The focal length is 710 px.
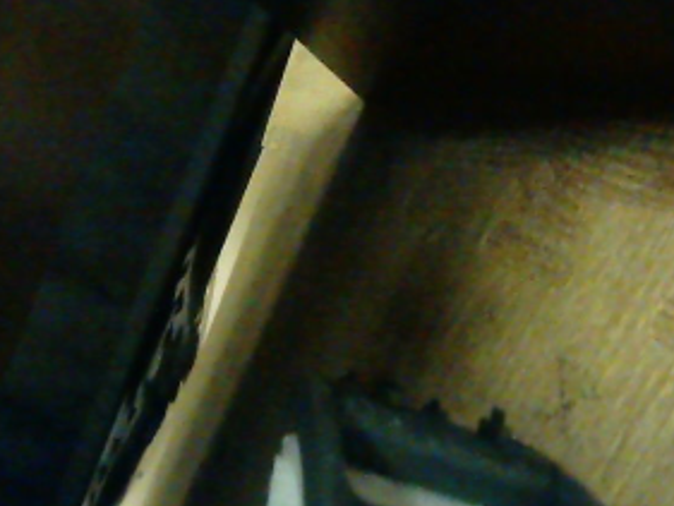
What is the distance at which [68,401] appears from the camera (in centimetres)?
45.8

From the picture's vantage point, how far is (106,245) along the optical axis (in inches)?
17.91

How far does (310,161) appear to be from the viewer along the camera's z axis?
1.053ft

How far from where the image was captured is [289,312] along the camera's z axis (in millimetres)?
261

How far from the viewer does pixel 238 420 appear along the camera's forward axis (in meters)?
0.265

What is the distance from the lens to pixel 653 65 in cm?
12.2

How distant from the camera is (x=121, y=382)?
0.459 metres

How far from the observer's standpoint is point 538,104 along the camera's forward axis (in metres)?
0.161
